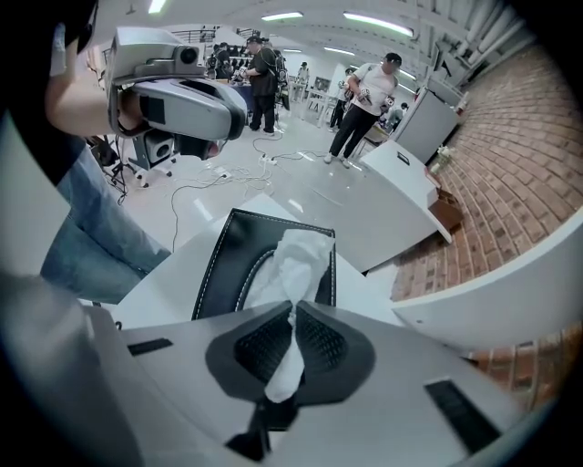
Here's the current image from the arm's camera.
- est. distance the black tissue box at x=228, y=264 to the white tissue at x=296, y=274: 59 millimetres
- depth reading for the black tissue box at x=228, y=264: 109 millimetres
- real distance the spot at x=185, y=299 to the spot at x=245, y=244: 151 millimetres
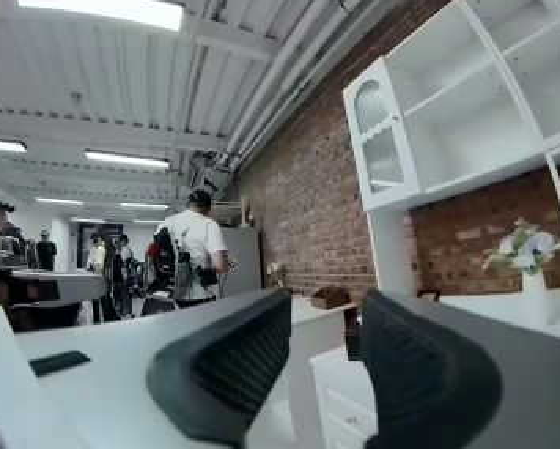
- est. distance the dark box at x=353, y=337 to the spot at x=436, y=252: 606 millimetres
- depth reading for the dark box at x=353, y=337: 697 millimetres
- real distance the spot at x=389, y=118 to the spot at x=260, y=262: 2476 millimetres
